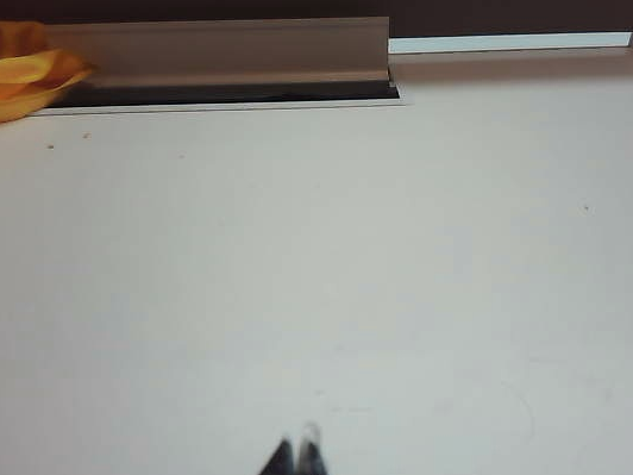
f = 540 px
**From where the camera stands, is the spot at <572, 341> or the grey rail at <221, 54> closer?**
the spot at <572, 341>

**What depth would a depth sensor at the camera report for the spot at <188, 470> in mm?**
228 millimeters

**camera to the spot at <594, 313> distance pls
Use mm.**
288 millimeters

